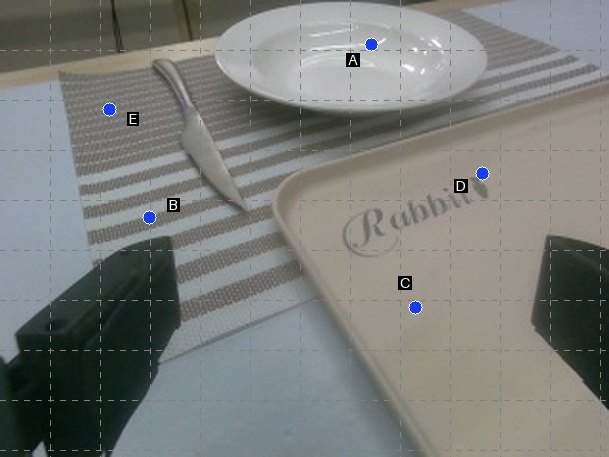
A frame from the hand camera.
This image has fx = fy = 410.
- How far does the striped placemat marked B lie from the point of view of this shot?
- 23.4 centimeters
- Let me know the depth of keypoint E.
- 32.2 centimeters
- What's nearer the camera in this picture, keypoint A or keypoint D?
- Keypoint D
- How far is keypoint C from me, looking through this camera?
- 18.8 centimeters
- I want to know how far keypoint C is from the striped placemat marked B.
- 15.1 centimeters
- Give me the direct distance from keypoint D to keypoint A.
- 19.1 centimeters
